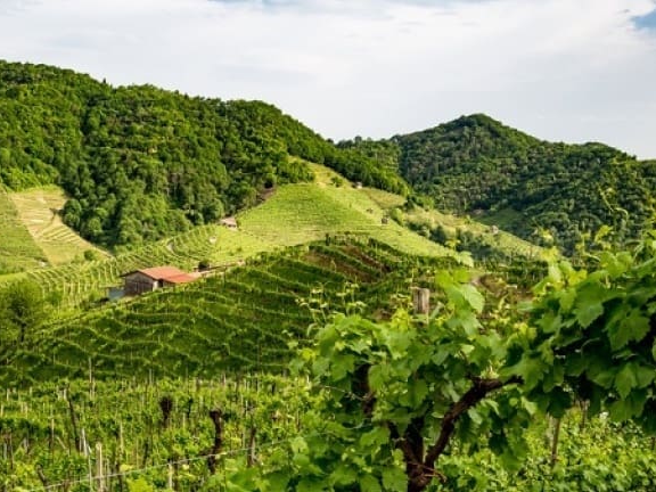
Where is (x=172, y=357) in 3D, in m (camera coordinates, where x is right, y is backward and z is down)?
(-6.27, -28.50, 4.48)

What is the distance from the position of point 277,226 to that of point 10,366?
4367 centimetres

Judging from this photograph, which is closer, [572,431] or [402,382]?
[402,382]

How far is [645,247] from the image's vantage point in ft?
9.30

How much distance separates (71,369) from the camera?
28789 mm

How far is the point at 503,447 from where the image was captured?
3.58 metres

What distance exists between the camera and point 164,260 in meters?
59.4

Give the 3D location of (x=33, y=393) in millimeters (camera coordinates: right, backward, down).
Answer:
(-10910, -25989, 5468)

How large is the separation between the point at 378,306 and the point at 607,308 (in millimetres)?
24628

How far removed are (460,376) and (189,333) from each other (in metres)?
27.4

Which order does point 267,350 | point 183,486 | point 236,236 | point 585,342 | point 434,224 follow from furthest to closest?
1. point 434,224
2. point 236,236
3. point 267,350
4. point 183,486
5. point 585,342

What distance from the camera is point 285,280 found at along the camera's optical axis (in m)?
32.5

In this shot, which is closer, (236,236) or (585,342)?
(585,342)

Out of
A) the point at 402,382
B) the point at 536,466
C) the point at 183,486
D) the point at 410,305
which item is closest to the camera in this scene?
the point at 402,382

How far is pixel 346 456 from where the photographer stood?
3.35 meters

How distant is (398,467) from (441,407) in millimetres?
347

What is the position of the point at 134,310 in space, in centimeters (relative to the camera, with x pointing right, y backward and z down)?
(-897, -3278, 299)

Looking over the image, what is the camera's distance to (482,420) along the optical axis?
3.39 meters

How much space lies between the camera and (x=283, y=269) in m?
33.6

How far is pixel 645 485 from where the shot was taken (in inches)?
271

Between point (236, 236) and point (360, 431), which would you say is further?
point (236, 236)

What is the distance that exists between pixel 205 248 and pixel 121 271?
7275mm

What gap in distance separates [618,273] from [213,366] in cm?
2593
